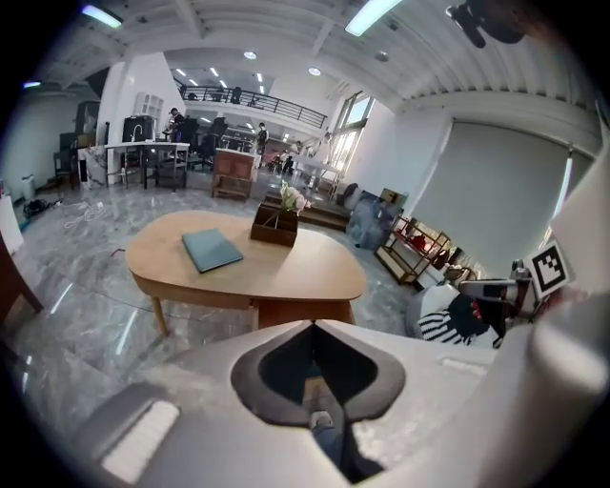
Measured from the camera, the table at (287, 272) is 49 cm away.
The depth of the spot at pixel (332, 180) is 349 cm.
Measured from the camera, the spot at pixel (406, 263) is 174 cm away.
The camera sees the spot at pixel (368, 228) at a depth of 196 cm.
The range from the camera to the spot at pixel (347, 115) is 340 cm.
The image puts the spot at pixel (317, 266) at a depth of 58 cm.
The estimated depth of the spot at pixel (194, 172) from the camera is 204 cm.
The real-world distance between the table at (287, 272) and the spot at pixel (347, 115) is approximately 520 cm.
